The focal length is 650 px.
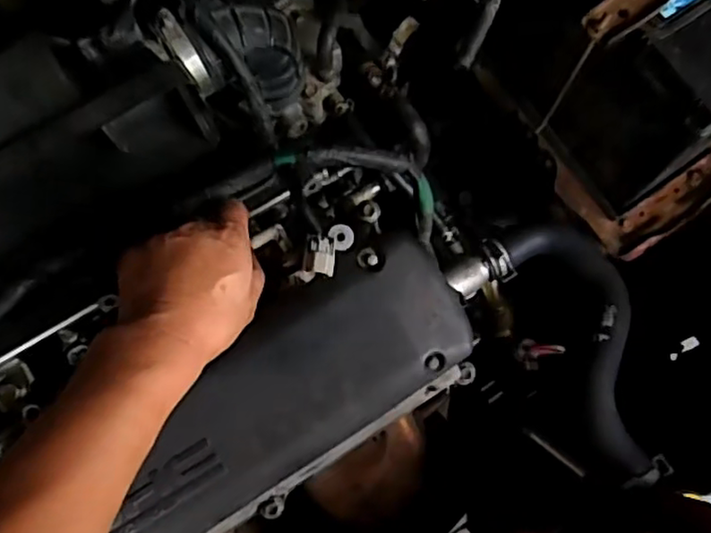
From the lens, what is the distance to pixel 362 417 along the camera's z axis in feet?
1.568

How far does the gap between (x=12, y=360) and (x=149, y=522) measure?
16.7 centimetres

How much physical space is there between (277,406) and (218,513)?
0.086 meters

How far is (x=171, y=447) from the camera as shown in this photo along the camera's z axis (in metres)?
0.457

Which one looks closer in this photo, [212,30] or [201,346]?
[201,346]

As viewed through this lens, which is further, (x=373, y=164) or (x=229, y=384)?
(x=373, y=164)

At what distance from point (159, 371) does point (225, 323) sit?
0.066m

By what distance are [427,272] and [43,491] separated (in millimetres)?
286

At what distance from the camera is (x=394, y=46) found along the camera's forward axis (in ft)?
2.867

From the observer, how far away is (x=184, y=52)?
1.581 ft

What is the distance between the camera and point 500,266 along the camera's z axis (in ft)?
2.074

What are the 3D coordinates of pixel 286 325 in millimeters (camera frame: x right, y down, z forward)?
(-49, 43, 474)

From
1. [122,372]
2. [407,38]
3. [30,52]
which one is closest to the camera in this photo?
[122,372]

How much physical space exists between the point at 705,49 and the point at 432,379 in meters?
0.319

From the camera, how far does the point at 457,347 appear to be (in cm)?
49.1

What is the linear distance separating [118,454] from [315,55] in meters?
0.384

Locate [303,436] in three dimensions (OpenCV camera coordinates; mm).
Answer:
(-37, 125, 474)

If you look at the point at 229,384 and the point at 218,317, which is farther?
the point at 229,384

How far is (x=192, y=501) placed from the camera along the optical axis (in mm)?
458

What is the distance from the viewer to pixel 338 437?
477 millimetres

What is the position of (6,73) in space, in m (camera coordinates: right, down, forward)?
(-0.222, -0.123, 0.435)

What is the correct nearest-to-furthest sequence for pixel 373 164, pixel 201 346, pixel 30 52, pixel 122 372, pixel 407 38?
pixel 122 372 → pixel 201 346 → pixel 30 52 → pixel 373 164 → pixel 407 38

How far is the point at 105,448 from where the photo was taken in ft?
1.078
